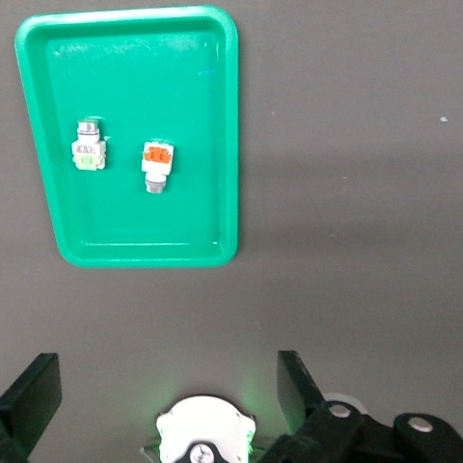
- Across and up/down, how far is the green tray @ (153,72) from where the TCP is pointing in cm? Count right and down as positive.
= [-4.1, -24.1]
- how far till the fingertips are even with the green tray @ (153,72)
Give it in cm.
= 33.1
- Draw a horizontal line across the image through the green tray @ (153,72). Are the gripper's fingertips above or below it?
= below
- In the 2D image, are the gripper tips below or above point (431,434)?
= above
